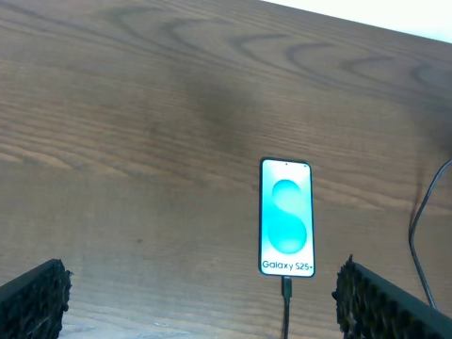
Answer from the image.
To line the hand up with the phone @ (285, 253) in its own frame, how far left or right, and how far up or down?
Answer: Shift 10.5 cm to the right and 20.3 cm down.
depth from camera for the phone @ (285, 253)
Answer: Maybe 40.0 cm.
